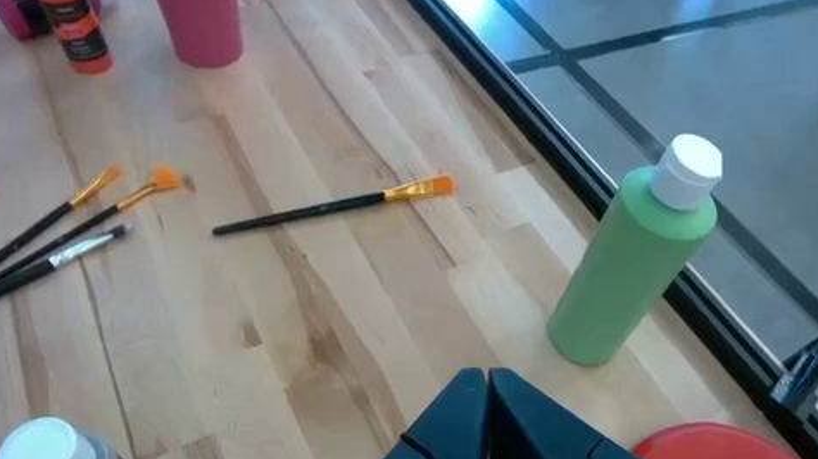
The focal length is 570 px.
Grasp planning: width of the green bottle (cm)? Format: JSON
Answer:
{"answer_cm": 4.7}
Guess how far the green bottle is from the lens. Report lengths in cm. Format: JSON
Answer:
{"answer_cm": 26.7}
